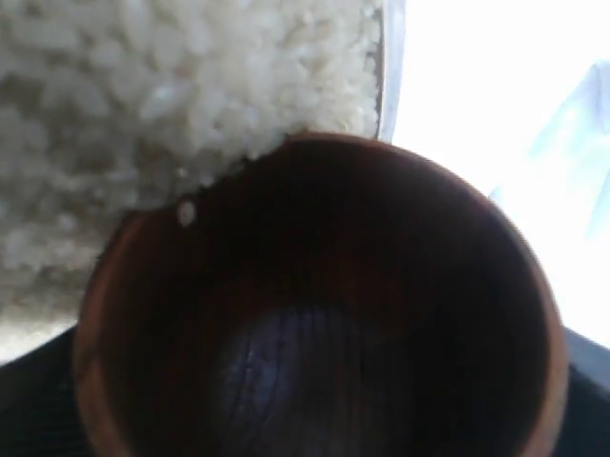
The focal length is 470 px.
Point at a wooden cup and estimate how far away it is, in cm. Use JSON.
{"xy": [315, 315], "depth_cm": 12.3}
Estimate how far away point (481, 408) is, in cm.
8.7
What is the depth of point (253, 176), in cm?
9.5
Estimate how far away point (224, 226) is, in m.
0.101
